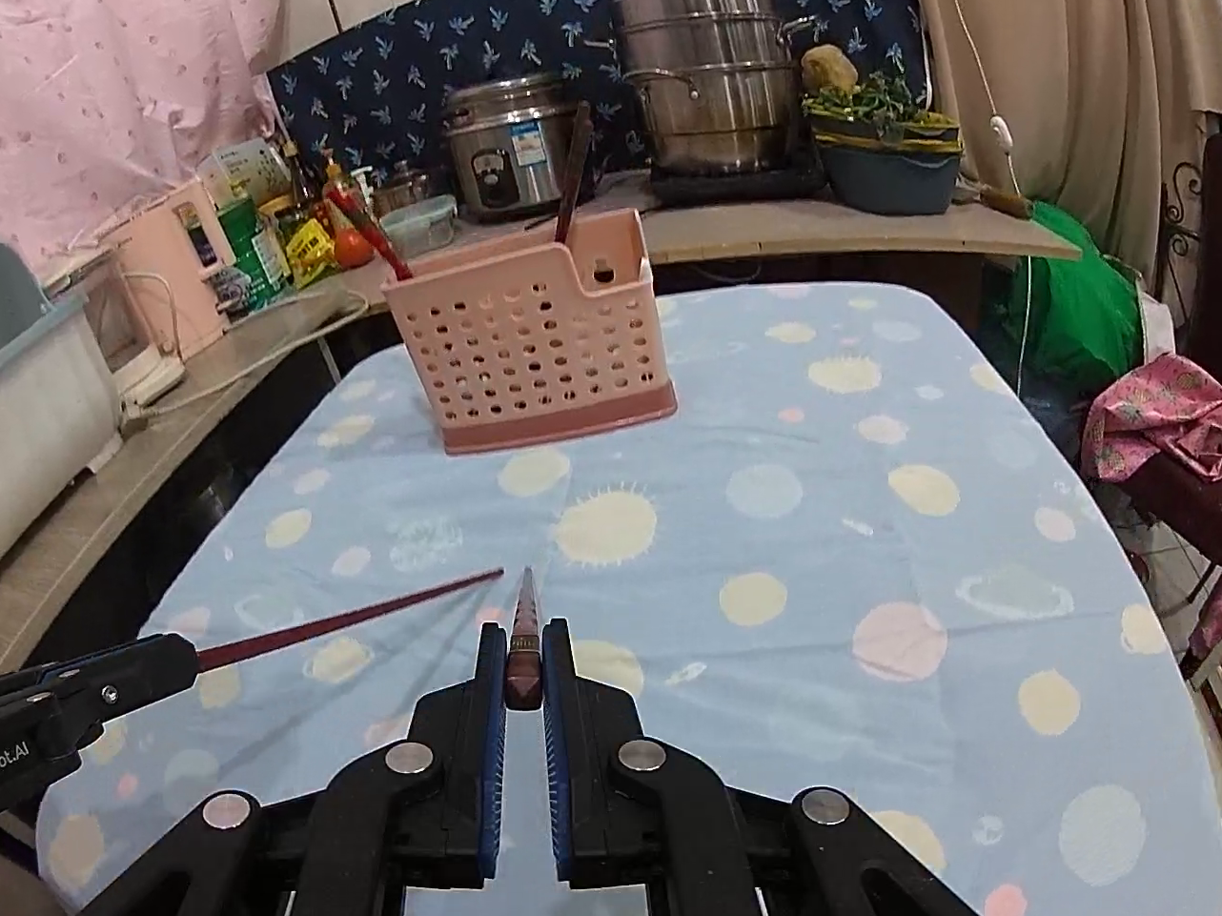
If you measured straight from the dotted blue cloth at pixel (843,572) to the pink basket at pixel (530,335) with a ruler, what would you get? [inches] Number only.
9.9

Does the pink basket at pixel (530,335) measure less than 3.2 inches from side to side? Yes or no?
no

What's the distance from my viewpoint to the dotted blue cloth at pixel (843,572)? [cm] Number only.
27.1

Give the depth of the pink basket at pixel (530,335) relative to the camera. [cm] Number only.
39.6

